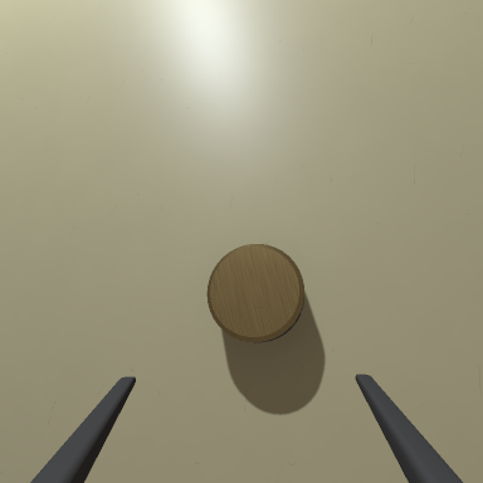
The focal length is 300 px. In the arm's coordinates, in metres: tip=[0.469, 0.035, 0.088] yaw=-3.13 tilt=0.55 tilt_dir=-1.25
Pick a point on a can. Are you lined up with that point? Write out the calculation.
Can: at (255, 293)
Going straight down, the gripper lands at: (272, 362)
Gap right in the image ≈ -0.008 m
Gap up in the image ≈ 0.056 m
Image right, in the arm's axes = (cos(yaw), sin(yaw)) = (cos(-3.13), sin(-3.13)) = (-1.000, -0.012)
Image up, in the arm's axes = (-sin(yaw), cos(yaw)) = (0.012, -1.000)
Move = gap right × image right + gap up × image up = -0.008 × (-1.000, -0.012) + 0.056 × (0.012, -1.000) = (0.009, -0.056) m
Goal = tip + move = (0.469, 0.035) + (0.009, -0.056) = (0.478, -0.021) m
Distance to move = √(0.009² + (-0.056)²) = 0.057 m
Lined up (within 0.02 m)? 0.057 ≥ 0.02, so no
